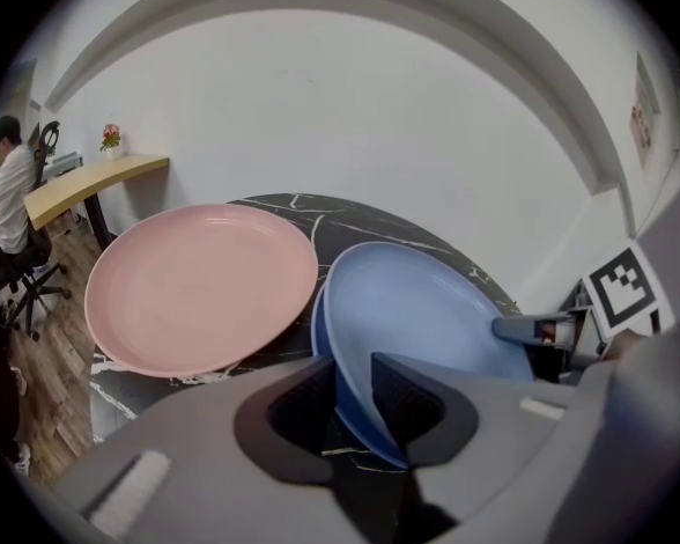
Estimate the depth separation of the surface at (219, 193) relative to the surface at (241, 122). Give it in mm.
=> 159 millimeters
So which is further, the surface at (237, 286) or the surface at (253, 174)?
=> the surface at (253, 174)
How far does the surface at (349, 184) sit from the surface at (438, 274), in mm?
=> 456 millimeters
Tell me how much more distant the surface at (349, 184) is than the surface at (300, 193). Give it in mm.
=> 74 millimeters
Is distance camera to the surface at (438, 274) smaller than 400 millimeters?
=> yes
